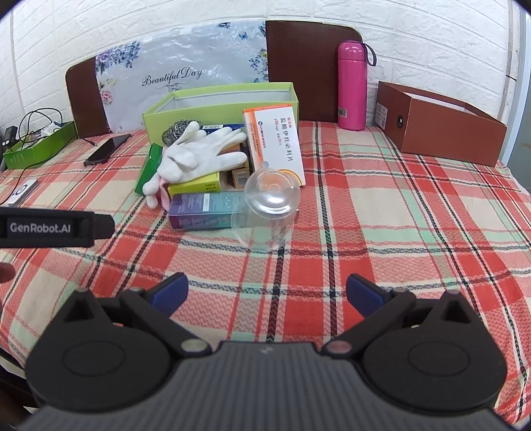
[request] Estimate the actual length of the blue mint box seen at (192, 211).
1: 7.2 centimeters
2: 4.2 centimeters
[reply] 1: 7.2 centimeters
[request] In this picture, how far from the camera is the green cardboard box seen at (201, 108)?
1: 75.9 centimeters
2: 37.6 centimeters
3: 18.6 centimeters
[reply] 2: 37.6 centimeters
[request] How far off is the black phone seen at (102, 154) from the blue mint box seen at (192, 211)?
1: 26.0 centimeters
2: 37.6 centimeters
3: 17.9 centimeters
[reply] 2: 37.6 centimeters
